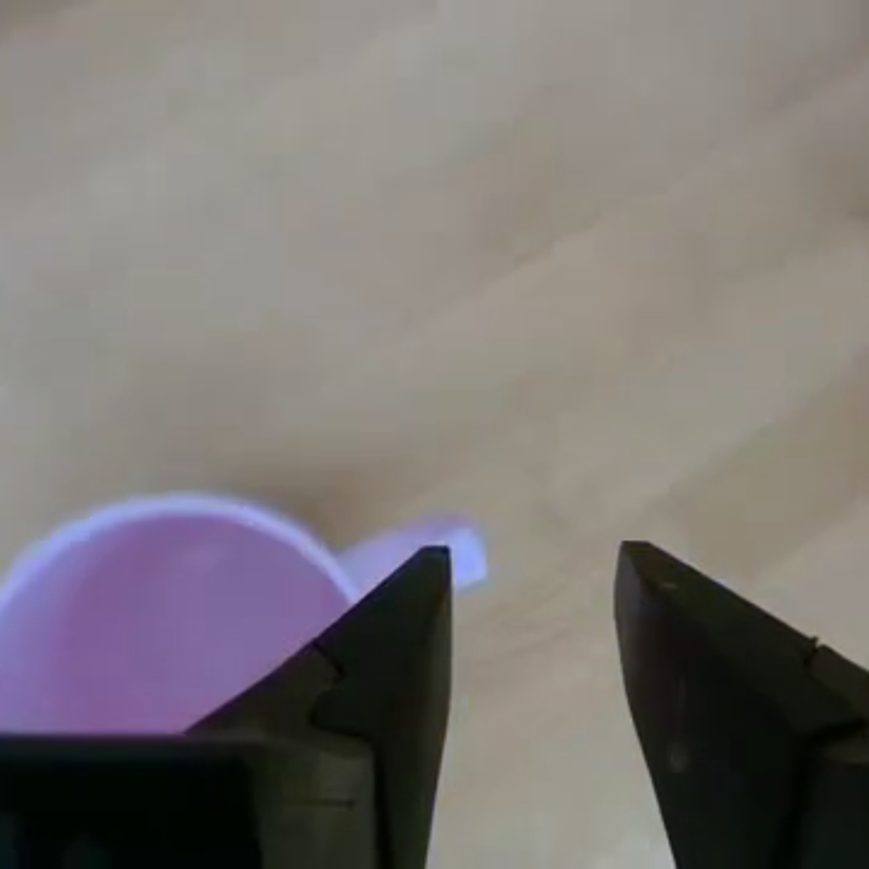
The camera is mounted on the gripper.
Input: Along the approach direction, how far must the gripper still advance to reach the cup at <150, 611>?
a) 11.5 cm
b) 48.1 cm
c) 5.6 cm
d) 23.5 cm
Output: a) 11.5 cm
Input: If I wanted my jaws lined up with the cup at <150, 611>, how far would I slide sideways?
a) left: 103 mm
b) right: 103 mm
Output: a) left: 103 mm
